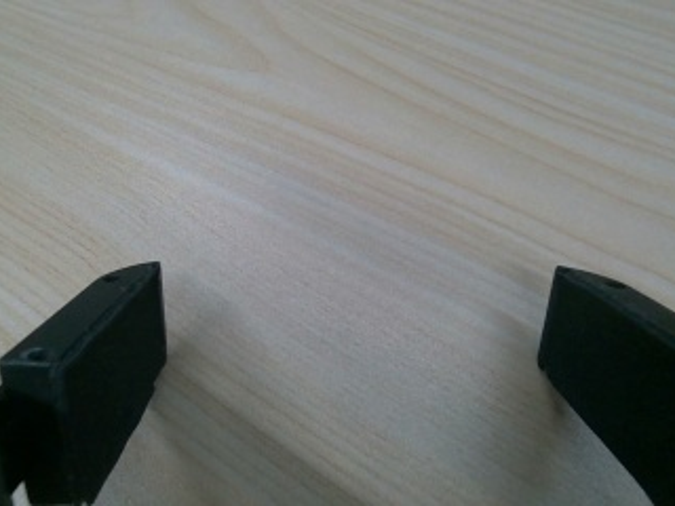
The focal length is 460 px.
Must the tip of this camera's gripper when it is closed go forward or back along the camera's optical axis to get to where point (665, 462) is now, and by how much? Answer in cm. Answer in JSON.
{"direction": "back", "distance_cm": 4.5}

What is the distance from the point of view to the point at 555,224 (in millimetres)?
126

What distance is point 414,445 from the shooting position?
98mm

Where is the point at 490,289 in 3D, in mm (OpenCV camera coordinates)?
(38, 9, 116)

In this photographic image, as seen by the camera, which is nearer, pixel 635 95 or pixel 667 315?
pixel 667 315

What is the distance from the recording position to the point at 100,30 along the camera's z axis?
0.495 feet

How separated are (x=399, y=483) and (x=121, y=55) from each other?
0.490 ft

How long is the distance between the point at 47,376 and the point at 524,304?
102 millimetres

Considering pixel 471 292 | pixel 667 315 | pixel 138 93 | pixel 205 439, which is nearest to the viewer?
pixel 667 315

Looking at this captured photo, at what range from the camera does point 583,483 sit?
9.7 cm

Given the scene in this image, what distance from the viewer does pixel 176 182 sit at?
4.91 inches

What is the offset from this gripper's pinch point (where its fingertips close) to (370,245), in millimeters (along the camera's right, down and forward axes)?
(7, -8, 7)

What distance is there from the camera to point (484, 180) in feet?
0.43

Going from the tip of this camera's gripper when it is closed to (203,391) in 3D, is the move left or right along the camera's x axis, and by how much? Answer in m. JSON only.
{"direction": "left", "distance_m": 0.031}

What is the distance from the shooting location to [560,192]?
0.13 m

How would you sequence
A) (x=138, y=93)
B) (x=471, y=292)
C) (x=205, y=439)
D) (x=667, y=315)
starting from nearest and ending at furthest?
1. (x=667, y=315)
2. (x=205, y=439)
3. (x=471, y=292)
4. (x=138, y=93)

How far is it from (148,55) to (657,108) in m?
0.16

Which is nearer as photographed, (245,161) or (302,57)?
(245,161)

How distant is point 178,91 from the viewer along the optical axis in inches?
5.52

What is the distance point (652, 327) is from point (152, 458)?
9.3cm

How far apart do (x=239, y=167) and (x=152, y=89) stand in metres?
0.04

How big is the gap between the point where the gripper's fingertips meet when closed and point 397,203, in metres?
0.03

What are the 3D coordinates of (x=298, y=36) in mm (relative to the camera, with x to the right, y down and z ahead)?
(-14, -74, 155)

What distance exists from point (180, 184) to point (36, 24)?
8.9 centimetres

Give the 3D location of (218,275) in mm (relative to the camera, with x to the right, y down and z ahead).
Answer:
(-30, 6, 113)

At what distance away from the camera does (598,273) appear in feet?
0.40
